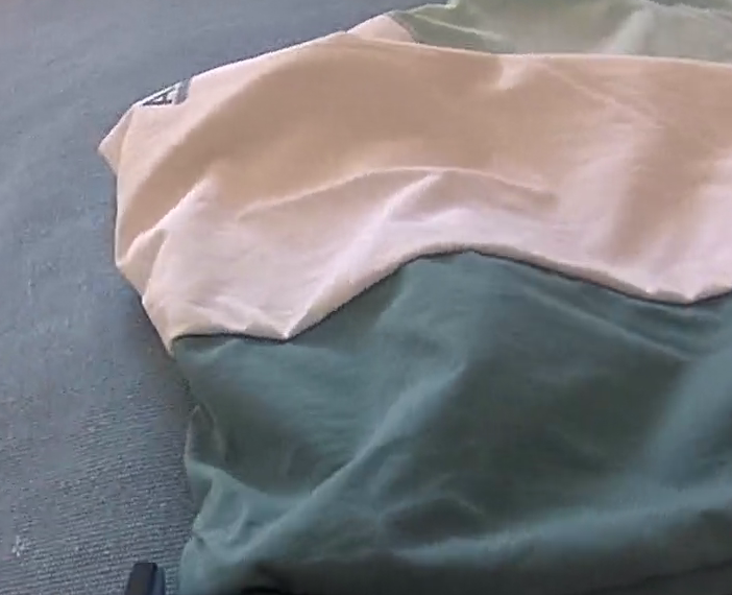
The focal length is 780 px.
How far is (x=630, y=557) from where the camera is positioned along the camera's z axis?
0.418 ft

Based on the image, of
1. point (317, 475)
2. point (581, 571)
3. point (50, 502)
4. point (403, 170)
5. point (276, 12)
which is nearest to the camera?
point (581, 571)

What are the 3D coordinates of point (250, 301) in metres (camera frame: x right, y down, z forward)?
(-0.028, 0.001, 0.186)

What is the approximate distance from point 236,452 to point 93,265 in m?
0.12

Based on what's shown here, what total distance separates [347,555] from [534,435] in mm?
45

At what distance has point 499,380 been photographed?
0.505ft

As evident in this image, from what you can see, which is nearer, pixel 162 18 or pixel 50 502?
pixel 50 502

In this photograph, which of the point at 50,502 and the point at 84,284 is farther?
the point at 84,284

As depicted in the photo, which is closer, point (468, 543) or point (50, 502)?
point (468, 543)

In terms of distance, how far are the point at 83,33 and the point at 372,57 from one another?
216 millimetres

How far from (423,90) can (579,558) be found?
17.0cm

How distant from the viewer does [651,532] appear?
129mm

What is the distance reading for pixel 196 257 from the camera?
205 mm

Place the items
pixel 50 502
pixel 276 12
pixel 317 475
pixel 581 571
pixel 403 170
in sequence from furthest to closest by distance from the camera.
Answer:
pixel 276 12 > pixel 403 170 > pixel 50 502 > pixel 317 475 > pixel 581 571

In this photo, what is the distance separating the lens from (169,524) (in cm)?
17.7

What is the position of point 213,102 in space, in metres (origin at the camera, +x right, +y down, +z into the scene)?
(-0.048, -0.065, 0.250)

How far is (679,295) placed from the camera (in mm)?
189

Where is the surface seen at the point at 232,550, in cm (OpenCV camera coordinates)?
(-2.3, 4.4, 13.0)

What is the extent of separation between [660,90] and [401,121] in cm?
9.5

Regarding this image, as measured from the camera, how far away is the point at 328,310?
0.17 meters

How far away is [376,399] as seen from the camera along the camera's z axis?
0.506ft

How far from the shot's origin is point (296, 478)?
0.15 m

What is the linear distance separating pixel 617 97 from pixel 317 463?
17.4 centimetres
